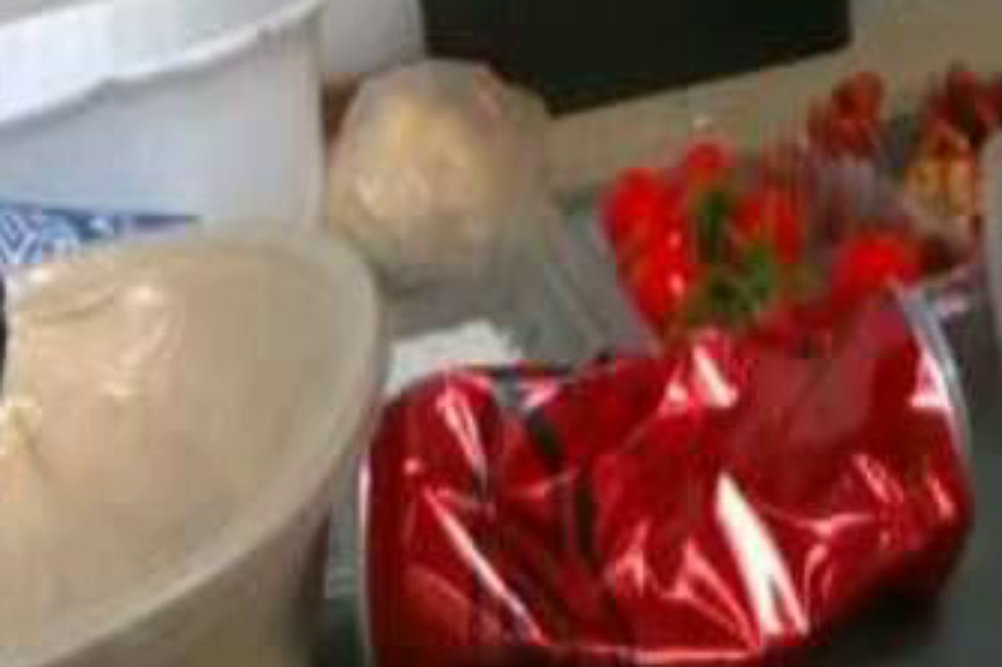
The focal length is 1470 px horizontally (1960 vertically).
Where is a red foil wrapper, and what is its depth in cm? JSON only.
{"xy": [677, 518], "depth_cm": 31.5}
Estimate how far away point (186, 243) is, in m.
0.424
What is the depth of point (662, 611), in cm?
30.4
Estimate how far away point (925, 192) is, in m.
0.472
